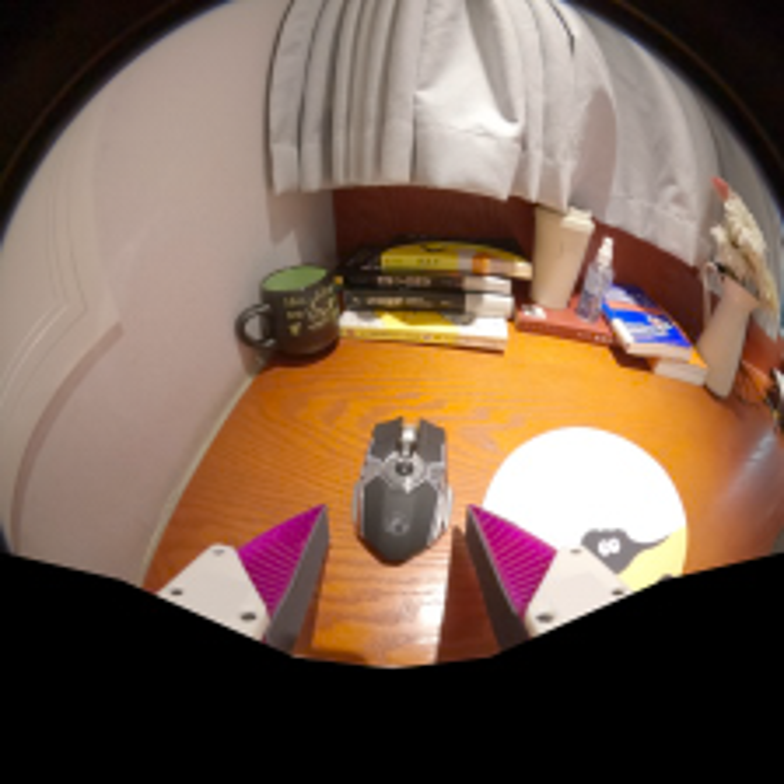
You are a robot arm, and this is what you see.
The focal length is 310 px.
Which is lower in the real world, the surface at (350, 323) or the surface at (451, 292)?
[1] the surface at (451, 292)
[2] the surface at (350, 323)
2
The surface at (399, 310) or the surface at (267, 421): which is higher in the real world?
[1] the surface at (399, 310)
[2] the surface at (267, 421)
1
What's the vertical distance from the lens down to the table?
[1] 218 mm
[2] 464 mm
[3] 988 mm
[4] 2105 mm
1
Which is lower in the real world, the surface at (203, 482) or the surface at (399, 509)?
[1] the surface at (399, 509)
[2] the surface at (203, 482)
2
